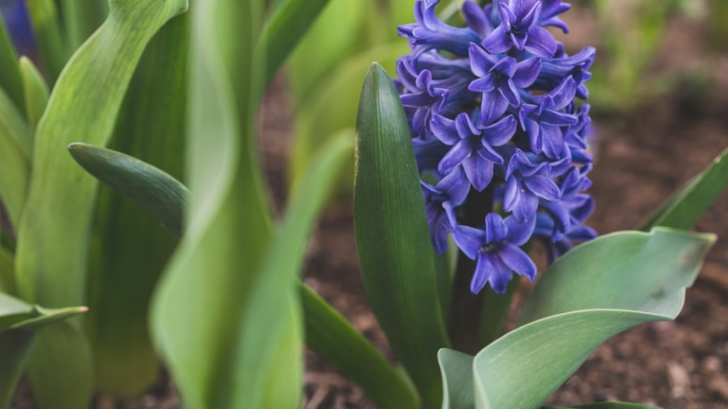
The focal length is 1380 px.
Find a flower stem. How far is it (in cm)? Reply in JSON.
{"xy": [462, 280], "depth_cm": 48.4}
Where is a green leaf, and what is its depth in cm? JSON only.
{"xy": [91, 125], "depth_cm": 45.9}
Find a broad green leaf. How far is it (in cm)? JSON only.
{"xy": [158, 147], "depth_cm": 49.5}
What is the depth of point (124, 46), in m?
0.446
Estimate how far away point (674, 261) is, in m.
0.463
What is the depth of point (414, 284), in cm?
45.0
